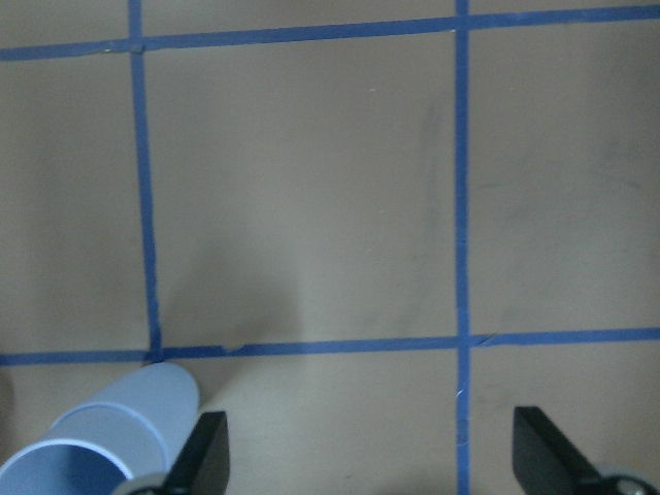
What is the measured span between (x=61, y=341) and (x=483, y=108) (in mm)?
377

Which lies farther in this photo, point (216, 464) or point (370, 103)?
point (370, 103)

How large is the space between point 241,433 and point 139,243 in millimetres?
173

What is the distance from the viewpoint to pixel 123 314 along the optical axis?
1.254 ft

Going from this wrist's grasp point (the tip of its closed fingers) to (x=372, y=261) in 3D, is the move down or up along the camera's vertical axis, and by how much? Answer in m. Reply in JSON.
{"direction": "up", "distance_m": 0.047}

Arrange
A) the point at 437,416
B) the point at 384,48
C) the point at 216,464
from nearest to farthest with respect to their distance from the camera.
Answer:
the point at 216,464 < the point at 384,48 < the point at 437,416

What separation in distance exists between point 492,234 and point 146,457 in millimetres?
276

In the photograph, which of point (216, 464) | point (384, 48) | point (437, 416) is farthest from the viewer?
point (437, 416)

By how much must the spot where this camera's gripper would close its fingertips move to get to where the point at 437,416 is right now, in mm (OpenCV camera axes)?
(72, 77, 222)

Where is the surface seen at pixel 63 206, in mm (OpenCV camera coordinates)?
(-210, -32, 374)

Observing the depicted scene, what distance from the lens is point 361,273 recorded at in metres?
0.371

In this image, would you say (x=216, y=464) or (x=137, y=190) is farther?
(x=137, y=190)

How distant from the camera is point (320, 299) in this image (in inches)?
14.75

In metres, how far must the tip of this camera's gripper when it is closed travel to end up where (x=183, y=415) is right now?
0.212

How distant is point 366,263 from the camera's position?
370 millimetres

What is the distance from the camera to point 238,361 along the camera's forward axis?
383 mm

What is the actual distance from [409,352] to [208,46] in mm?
278

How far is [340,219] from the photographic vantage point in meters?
0.367

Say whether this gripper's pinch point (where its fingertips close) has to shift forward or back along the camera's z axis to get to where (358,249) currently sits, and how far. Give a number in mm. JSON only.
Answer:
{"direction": "forward", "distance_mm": 209}

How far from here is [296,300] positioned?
37.6 centimetres

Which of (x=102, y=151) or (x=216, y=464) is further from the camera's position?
(x=102, y=151)

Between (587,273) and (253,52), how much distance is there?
302 mm

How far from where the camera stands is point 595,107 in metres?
0.351

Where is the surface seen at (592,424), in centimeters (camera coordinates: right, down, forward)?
(20.6, 14.0, 37.8)

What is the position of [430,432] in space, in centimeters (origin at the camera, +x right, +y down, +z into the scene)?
(7.9, 14.8, 38.3)

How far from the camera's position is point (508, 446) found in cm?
38.2

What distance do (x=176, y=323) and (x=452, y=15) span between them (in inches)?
12.30
